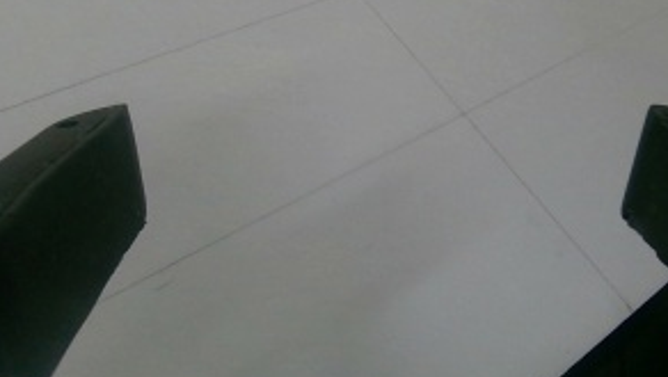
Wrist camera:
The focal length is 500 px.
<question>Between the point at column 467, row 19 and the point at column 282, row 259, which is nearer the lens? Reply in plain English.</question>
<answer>Measured from the camera, the closer of the point at column 282, row 259 and the point at column 467, row 19 is the point at column 282, row 259.</answer>
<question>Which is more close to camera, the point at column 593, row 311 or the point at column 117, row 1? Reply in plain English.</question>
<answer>Of the point at column 593, row 311 and the point at column 117, row 1, the camera is closer to the point at column 593, row 311.</answer>
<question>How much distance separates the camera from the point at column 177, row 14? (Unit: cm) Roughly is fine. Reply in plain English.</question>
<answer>The image puts the point at column 177, row 14 at a depth of 24 cm.</answer>
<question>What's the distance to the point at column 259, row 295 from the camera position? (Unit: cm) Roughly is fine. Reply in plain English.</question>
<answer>The point at column 259, row 295 lies at roughly 18 cm from the camera.</answer>
